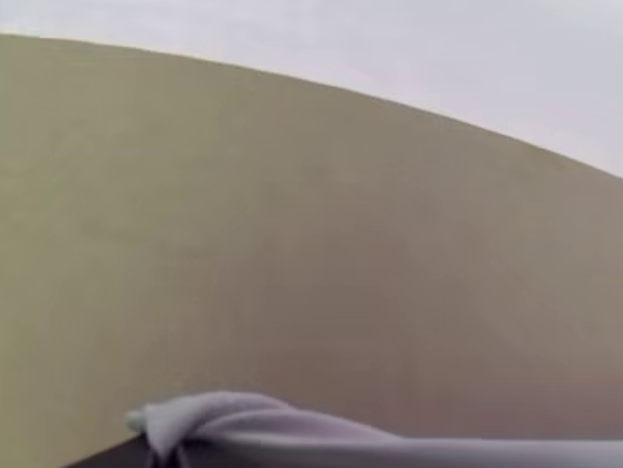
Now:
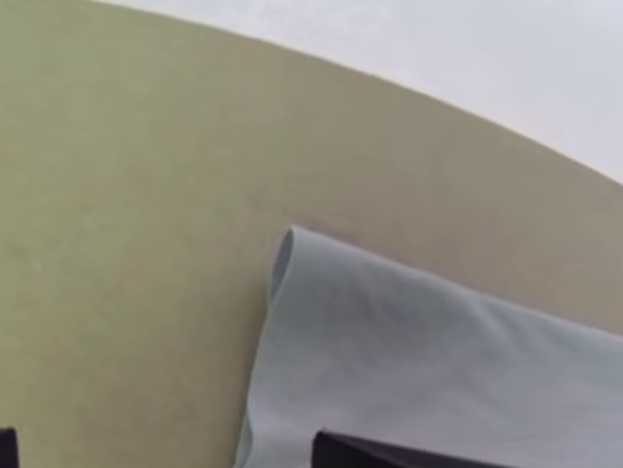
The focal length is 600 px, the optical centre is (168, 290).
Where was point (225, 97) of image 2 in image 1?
[63, 114]
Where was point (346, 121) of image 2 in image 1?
[207, 121]
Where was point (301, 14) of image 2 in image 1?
[156, 10]
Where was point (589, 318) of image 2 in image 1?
[518, 306]
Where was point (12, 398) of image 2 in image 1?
out of view
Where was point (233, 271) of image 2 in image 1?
[64, 315]
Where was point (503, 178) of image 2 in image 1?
[402, 160]
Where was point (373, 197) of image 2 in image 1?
[239, 204]
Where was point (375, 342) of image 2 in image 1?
[241, 377]
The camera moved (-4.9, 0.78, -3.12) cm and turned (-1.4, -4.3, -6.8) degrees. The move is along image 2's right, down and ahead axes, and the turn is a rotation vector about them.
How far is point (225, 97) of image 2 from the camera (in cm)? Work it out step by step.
Same point in image 1: (63, 114)
Lens distortion: too large to triangulate
Depth by eye ≈ 30.5 cm
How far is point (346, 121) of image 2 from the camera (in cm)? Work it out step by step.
Same point in image 1: (207, 121)
Lens distortion: too large to triangulate
Depth by eye ≈ 31.9 cm
